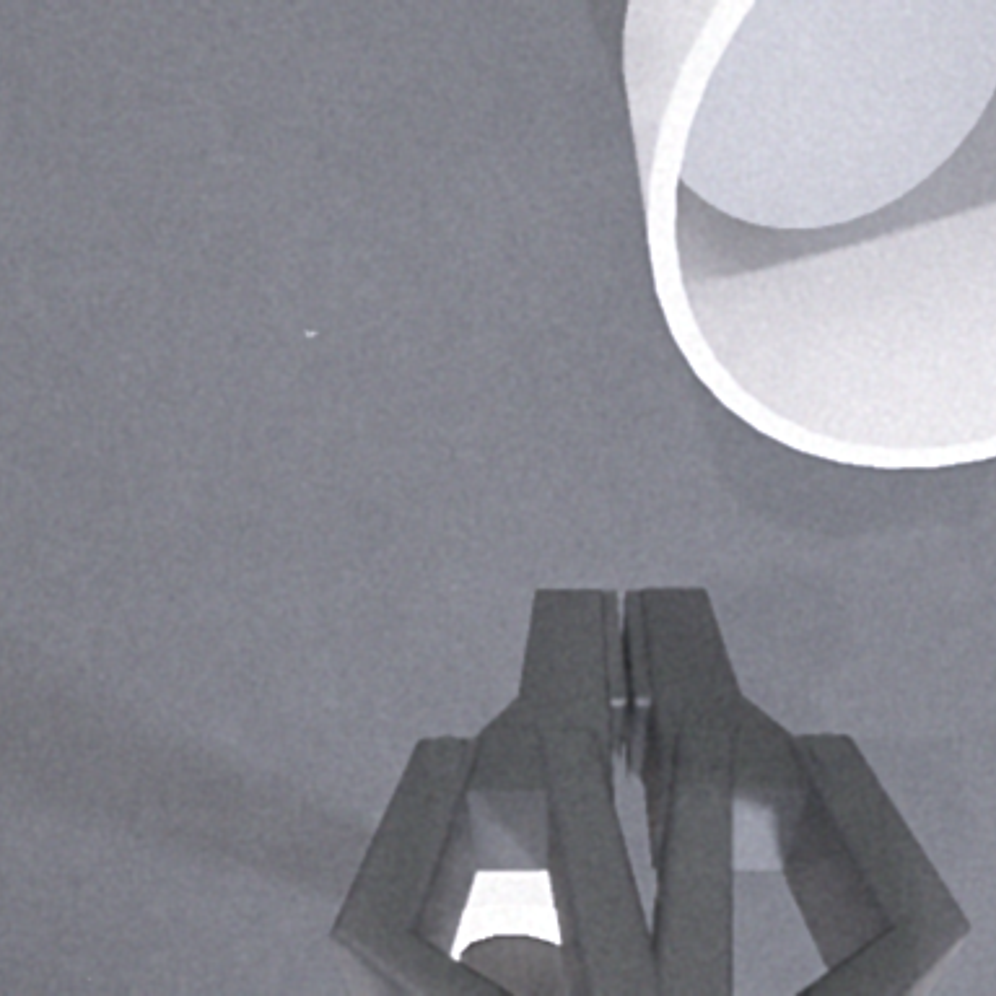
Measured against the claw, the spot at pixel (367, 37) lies left.
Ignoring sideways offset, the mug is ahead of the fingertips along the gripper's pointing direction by 91mm.
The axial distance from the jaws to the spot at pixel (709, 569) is 107mm.
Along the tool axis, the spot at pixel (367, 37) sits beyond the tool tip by 114mm.
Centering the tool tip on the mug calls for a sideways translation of 71mm right.
